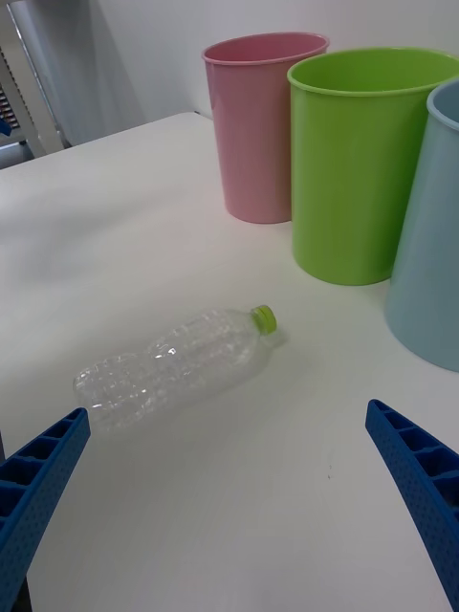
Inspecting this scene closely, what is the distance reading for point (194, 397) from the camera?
379 mm

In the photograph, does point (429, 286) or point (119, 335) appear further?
point (119, 335)

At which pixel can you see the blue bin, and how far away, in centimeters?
(434,239), 31.2 centimeters

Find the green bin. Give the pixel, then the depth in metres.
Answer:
(362, 162), 0.360 metres

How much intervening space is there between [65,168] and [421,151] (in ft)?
2.45

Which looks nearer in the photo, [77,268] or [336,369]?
[336,369]

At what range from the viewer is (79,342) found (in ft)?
1.47

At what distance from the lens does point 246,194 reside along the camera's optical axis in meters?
0.56

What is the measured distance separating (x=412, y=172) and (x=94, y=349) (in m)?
0.39

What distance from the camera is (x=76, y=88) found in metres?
1.92

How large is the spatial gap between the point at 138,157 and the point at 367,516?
78.8 centimetres

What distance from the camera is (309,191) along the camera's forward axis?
1.358 ft

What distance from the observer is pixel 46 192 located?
74.3 cm

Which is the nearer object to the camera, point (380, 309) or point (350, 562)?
point (350, 562)

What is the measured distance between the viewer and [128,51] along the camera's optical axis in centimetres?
118.6

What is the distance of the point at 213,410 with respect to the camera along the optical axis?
36.7 centimetres

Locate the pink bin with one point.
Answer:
(259, 123)

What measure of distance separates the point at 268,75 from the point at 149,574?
19.74 inches

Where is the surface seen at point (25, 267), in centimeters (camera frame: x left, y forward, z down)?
(30.5, 57.0, -6.4)

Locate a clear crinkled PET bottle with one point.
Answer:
(178, 365)

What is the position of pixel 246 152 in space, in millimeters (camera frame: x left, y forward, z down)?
(-28, 507, -212)
